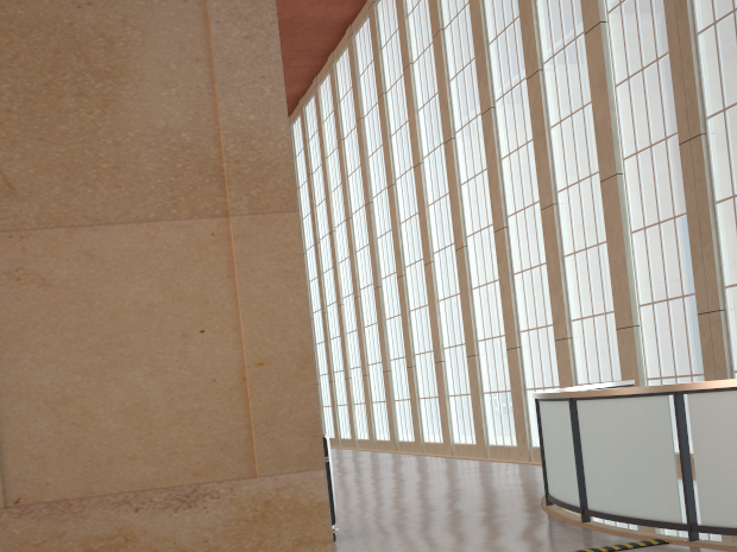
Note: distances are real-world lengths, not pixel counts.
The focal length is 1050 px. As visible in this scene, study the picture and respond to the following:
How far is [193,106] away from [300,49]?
39.6m

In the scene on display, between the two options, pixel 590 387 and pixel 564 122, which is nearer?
pixel 590 387

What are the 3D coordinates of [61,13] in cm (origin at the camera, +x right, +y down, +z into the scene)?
(-235, -200, 824)

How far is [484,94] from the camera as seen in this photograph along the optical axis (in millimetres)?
31829

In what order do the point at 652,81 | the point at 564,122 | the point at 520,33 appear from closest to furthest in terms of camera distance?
the point at 652,81
the point at 564,122
the point at 520,33

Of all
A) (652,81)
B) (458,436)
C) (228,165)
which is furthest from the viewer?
(458,436)

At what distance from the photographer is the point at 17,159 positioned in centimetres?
799

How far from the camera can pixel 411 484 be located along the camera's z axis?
2230 cm

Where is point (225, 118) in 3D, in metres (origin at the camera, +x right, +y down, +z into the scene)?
(-1.13, -1.23, 8.44)

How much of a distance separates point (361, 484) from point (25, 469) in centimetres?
1646

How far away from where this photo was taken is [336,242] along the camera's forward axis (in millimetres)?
50173

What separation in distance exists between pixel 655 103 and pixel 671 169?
1509 mm

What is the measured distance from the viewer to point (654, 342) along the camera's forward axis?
78.0 feet

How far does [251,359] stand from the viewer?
822cm

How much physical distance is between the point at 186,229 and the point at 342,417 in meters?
44.1

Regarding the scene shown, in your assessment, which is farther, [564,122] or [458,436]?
[458,436]

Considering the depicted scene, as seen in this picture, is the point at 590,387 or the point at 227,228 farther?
the point at 590,387

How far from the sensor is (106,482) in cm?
782

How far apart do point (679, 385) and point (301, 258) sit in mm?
5183

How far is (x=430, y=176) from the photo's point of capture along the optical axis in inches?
1458

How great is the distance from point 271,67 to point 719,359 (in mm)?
15161

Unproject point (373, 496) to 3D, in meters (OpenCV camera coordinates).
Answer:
(0.11, 4.37, 20.51)

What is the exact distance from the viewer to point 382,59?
4139 centimetres
